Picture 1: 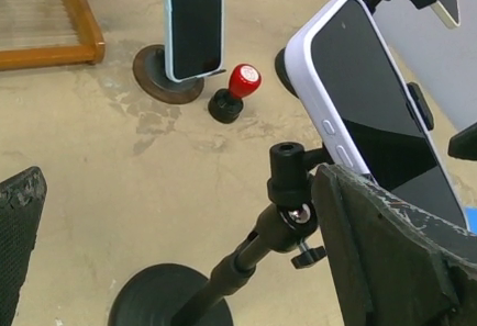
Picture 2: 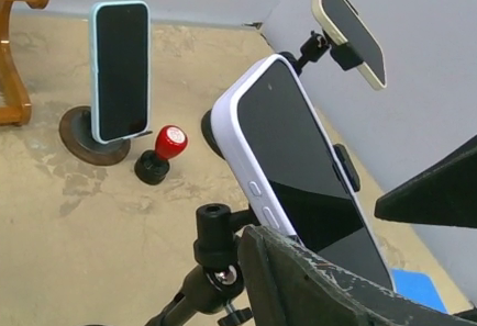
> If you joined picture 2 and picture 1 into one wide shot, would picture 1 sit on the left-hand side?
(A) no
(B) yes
B
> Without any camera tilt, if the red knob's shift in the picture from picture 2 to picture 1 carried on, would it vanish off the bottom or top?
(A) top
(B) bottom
A
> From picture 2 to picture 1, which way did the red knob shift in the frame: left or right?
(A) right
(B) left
A
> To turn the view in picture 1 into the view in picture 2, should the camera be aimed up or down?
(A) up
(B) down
A
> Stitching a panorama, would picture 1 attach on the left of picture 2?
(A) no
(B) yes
B
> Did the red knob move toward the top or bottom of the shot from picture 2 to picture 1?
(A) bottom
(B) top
B
